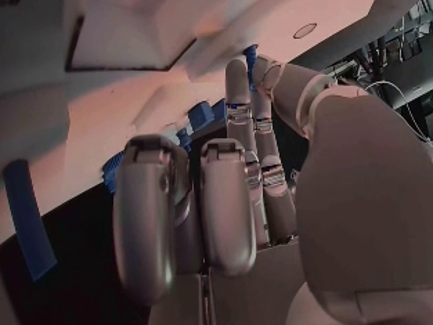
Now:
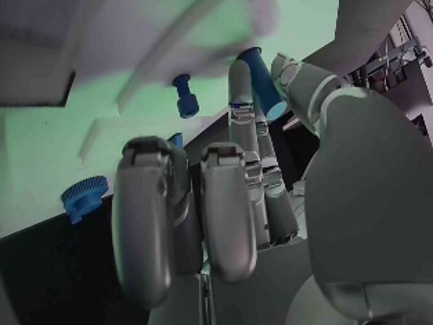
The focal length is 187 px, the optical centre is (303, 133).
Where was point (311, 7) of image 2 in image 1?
out of view
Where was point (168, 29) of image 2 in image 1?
[252, 3]
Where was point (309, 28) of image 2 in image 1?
[353, 6]
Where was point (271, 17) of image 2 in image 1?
out of view
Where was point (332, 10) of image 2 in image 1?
out of view
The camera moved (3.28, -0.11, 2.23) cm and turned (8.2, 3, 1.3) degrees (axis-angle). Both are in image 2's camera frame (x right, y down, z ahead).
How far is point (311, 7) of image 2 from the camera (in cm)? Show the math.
In image 1: out of view, so can't triangulate
Depth by eye ≈ 12.9 cm
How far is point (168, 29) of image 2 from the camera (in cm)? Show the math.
In image 1: (252, 3)
Lens distortion: too large to triangulate
Depth by eye ≈ 7.1 cm
